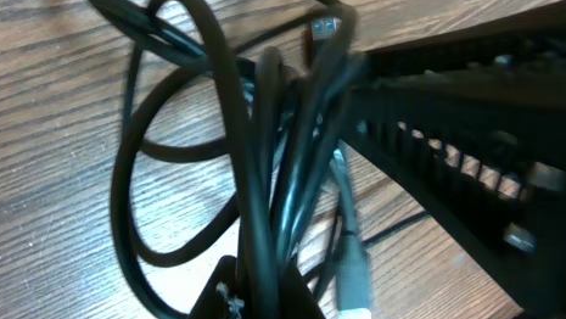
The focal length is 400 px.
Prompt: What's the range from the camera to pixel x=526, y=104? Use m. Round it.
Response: 0.07

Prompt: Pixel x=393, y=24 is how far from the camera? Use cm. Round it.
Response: 22

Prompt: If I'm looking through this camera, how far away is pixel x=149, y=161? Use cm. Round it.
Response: 19

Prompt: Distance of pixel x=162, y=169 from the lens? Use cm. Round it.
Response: 19

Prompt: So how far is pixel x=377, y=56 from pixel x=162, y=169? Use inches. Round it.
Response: 5

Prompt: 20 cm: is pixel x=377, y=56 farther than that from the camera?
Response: no

